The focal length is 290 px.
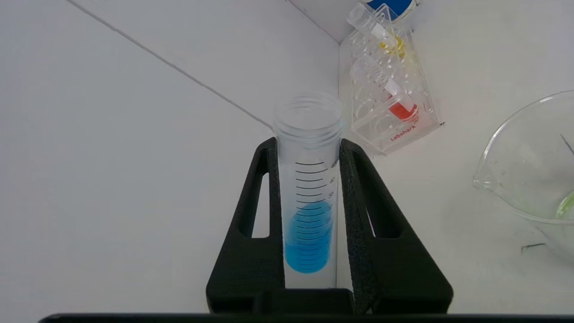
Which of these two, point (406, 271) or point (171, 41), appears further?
point (171, 41)

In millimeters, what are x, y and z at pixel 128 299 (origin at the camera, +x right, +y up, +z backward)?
(-125, -112, -230)

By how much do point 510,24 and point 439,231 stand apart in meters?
0.271

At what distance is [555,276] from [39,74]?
469 mm

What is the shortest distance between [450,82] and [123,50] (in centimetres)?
41.4

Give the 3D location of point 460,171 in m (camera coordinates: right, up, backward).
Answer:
(0.195, -0.014, -0.318)

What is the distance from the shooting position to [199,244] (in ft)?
0.944

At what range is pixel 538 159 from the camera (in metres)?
0.215

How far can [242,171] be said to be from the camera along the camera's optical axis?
36.9 cm

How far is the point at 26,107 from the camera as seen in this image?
250 millimetres

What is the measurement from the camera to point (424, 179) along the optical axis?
349 mm

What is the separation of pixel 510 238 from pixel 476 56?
0.793 feet

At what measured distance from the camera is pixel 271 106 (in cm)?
46.3

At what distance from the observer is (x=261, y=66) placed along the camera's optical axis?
493 mm

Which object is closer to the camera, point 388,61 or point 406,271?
point 406,271

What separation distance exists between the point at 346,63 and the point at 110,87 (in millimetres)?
482

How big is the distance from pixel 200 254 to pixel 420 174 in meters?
0.272

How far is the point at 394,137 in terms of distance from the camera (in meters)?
0.383

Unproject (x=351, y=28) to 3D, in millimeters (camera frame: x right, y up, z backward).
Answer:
(165, 318, -703)

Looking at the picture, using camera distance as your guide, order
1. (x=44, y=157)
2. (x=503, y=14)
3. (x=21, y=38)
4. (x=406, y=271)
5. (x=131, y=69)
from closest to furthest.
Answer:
(x=406, y=271), (x=44, y=157), (x=21, y=38), (x=131, y=69), (x=503, y=14)

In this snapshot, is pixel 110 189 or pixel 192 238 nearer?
pixel 110 189

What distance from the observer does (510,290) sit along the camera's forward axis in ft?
0.773

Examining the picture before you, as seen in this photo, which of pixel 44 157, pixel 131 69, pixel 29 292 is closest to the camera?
pixel 29 292
